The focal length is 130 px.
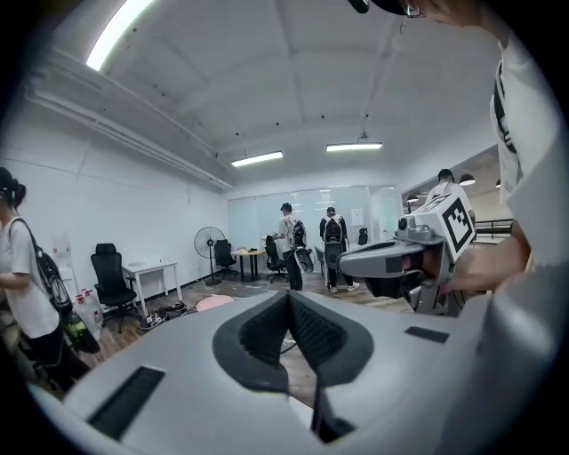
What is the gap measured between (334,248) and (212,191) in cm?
355.5

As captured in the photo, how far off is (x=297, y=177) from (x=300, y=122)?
4.620 feet

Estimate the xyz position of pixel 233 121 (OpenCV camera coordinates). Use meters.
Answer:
(-1.146, -2.329, 2.434)

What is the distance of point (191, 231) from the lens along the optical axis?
2.817m

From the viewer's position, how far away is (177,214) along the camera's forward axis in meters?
2.467

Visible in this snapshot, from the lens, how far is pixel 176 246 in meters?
2.393

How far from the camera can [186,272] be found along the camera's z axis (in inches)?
100.67

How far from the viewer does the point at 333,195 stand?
3359 millimetres

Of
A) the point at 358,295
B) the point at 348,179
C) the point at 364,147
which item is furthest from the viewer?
the point at 348,179

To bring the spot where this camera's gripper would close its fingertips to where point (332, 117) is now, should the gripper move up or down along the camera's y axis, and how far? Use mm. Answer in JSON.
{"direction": "up", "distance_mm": 2473}

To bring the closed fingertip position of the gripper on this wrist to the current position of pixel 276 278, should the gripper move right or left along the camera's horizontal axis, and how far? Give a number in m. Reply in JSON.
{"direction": "left", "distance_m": 0.201}

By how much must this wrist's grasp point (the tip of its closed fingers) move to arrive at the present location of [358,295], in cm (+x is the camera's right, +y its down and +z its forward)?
(122.4, 111.7, 181.4)

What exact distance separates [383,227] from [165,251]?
16.714 ft

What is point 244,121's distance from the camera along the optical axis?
8.161ft

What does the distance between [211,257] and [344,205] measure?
355.0 centimetres

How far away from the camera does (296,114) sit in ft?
7.778

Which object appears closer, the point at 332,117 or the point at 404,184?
the point at 332,117

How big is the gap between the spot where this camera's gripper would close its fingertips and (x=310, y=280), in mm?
3112

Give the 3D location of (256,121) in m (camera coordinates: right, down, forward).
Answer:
(-0.636, -2.346, 2.530)

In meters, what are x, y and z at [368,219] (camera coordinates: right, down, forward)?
(2.175, -0.170, 3.157)

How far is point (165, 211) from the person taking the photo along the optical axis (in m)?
2.193

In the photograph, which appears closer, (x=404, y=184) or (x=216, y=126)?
(x=216, y=126)

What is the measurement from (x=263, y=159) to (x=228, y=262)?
8.983ft

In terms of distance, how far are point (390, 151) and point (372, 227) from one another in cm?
233.1

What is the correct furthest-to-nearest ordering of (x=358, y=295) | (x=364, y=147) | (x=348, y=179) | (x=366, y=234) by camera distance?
(x=348, y=179), (x=366, y=234), (x=364, y=147), (x=358, y=295)

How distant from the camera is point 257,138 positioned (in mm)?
2831

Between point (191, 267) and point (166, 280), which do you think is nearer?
point (166, 280)
